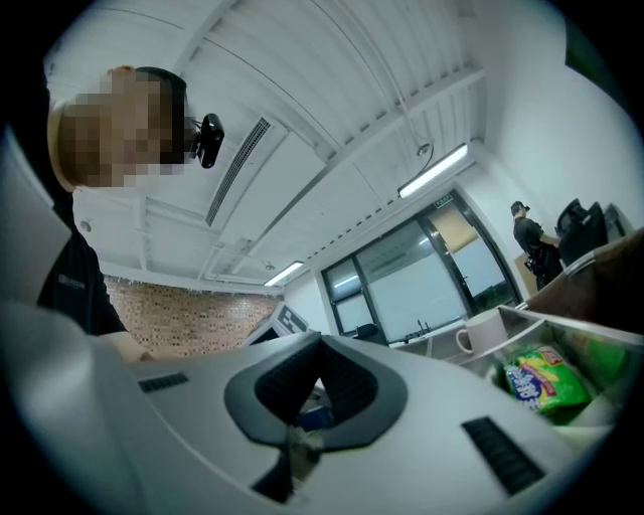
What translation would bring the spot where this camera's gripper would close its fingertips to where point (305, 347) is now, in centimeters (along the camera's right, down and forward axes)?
(-0.3, 0.4, -2.0)

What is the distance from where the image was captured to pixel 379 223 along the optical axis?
2.89 metres

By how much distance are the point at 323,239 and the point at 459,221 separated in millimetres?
2785

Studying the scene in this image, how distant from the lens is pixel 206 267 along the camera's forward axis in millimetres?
2765

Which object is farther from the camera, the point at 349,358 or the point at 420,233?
the point at 420,233

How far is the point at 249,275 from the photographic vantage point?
11.974 ft

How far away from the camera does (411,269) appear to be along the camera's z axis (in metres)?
2.73

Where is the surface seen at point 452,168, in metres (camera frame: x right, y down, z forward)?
(2.375, -1.603, 2.021)

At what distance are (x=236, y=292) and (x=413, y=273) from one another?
13.370 ft

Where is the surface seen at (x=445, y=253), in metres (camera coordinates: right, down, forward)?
(2.293, -0.042, 2.367)

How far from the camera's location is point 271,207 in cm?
176.0

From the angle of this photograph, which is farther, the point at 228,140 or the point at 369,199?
the point at 369,199

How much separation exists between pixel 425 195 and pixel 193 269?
16.376 feet

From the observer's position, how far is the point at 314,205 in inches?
91.80

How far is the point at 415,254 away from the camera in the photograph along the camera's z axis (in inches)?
107.52

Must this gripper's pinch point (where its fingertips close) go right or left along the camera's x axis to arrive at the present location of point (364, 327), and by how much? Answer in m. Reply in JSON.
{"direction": "right", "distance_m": 0.612}

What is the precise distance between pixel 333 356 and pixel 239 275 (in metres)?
4.01

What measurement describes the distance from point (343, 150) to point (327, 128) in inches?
13.17

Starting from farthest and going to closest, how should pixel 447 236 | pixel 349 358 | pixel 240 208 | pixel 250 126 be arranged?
1. pixel 447 236
2. pixel 240 208
3. pixel 250 126
4. pixel 349 358

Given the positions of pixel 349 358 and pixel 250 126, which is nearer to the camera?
pixel 349 358

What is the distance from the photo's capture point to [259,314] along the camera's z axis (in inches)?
143.72

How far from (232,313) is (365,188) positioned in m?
3.91

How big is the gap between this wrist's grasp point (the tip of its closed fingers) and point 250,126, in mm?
1834

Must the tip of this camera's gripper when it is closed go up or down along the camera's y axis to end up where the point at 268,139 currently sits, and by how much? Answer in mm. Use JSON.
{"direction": "up", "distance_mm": 1074}

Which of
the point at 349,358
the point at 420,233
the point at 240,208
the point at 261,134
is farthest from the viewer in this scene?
the point at 420,233

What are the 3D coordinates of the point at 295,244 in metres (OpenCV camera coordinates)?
(-0.558, -0.237, 3.129)

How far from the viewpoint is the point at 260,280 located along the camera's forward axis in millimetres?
3948
